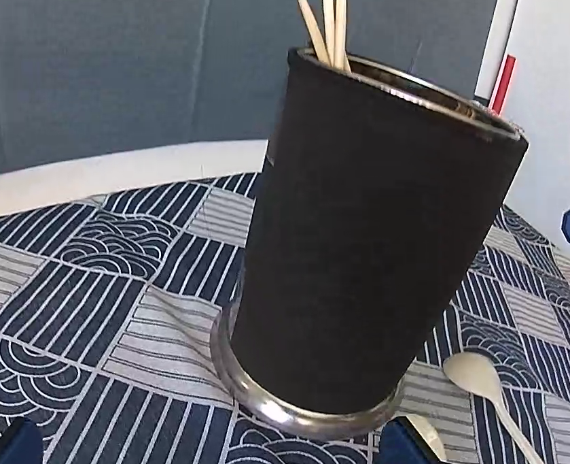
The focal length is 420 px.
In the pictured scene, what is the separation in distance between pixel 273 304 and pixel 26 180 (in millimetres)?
278

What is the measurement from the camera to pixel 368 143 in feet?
0.43

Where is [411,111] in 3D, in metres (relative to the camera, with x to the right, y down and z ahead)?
(0.039, -0.037, 0.122)

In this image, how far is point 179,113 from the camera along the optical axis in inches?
16.22

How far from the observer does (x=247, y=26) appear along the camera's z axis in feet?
1.31

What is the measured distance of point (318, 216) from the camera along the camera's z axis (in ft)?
0.49

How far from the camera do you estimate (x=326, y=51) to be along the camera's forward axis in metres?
0.18

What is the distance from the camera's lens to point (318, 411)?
191mm

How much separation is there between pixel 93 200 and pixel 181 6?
200 mm

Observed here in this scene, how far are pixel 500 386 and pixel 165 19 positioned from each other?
399mm

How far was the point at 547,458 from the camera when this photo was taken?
0.21 m

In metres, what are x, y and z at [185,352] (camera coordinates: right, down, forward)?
(-0.052, 0.063, 0.210)

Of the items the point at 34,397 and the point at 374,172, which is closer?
the point at 374,172

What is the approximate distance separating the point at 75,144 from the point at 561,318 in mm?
518

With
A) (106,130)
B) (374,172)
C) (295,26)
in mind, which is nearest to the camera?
(374,172)

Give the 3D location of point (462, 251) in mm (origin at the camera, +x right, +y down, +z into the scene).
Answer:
(69, 5, 153)

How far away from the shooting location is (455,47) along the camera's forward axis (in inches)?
24.93

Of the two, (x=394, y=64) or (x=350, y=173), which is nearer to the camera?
(x=350, y=173)

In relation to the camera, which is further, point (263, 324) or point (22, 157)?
point (22, 157)

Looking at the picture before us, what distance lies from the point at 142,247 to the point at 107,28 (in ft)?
0.66

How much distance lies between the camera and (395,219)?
0.455 feet

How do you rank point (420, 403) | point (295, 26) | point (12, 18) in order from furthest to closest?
point (295, 26) > point (12, 18) > point (420, 403)

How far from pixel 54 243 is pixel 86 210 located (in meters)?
0.05
